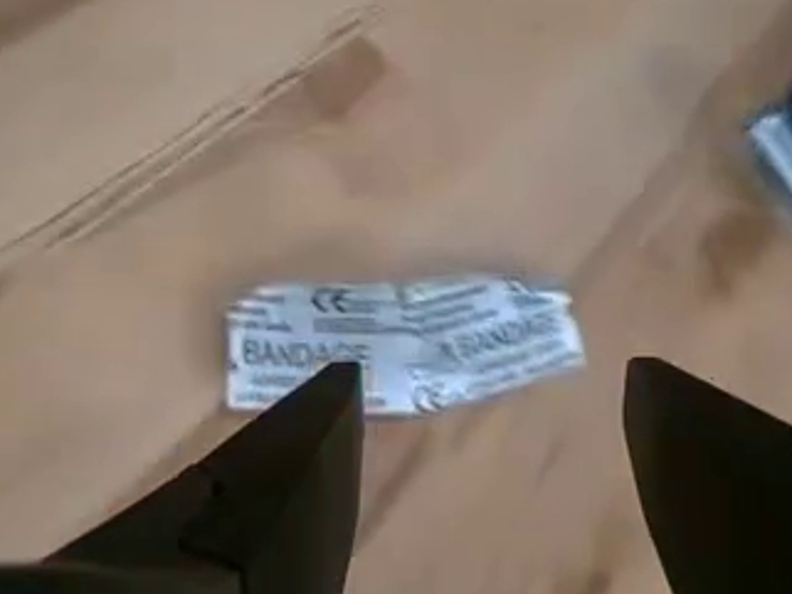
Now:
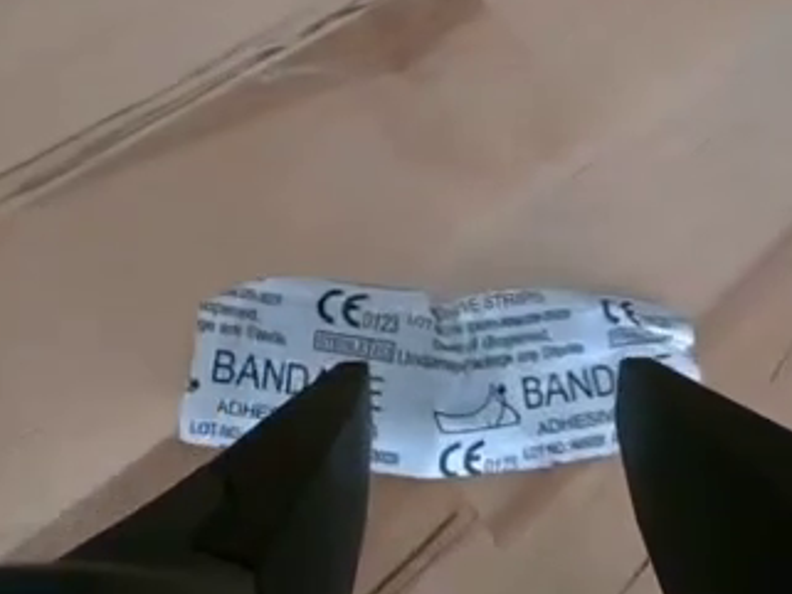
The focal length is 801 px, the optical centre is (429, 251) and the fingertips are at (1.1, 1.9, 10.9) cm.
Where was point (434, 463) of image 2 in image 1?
[410, 401]
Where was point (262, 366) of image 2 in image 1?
[277, 348]
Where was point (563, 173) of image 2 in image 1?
[461, 189]
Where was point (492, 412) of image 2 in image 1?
[443, 362]
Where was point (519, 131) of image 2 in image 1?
[427, 160]
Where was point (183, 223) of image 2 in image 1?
[197, 249]
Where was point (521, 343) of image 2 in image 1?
[457, 313]
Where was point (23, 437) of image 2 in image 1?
[106, 422]
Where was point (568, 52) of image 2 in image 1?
[454, 98]
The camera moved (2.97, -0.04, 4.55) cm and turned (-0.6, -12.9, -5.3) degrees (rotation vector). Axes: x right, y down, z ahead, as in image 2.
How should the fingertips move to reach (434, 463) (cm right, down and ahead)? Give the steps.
In image 1: (410, 401)
Lens distortion: small
With the camera's turn undone = (410, 401) rotated by (0.6, 12.9, 5.3) degrees = (578, 401)
Parallax in x = 578 − 434 = 144 px
Pixels from centre = 578 − 429 = 149 px
Depth = (focal length × move right − pixels from centre × move ahead) ÷ parallax = (801 × 2.97 − 149 × 4.55) ÷ 144 = (2378.97 − 677.95) ÷ 144 = 1701.02 ÷ 144 = 11.8 cm
Right of the camera = (x − centre x) × depth ÷ focal length = (434 − 429) × 11.8 ÷ 801 = 0.1 cm
Down from the camera = (y − centre y) × depth ÷ focal length = (463 − 251) × 11.8 ÷ 801 = 3.1 cm
Offset = (right, down, depth) − fingertips = (0.1, 3.1, 11.8) − (1.1, 1.9, 10.9) = (-1.0, 1.2, 0.9) cm
Between the fingers? maybe
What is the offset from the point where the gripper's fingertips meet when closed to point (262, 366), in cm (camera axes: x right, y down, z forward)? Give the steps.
In image 1: (277, 348)
Lens distortion: small
With the camera's turn undone = (277, 348) rotated by (0.6, 12.9, 5.3) degrees = (451, 332)
Parallax in x = 451 − 262 = 189 px
Pixels from centre = 451 − 429 = 22 px
Depth = (focal length × move right − pixels from centre × move ahead) ÷ parallax = (801 × 2.97 − 22 × 4.55) ÷ 189 = (2378.97 − 100.1) ÷ 189 = 2278.87 ÷ 189 = 12.1 cm
Right of the camera = (x − centre x) × depth ÷ focal length = (262 − 429) × 12.1 ÷ 801 = -2.5 cm
Down from the camera = (y − centre y) × depth ÷ focal length = (366 − 251) × 12.1 ÷ 801 = 1.7 cm
Offset = (right, down, depth) − fingertips = (-2.5, 1.7, 12.1) − (1.1, 1.9, 10.9) = (-3.6, -0.2, 1.2) cm
Between the fingers? maybe
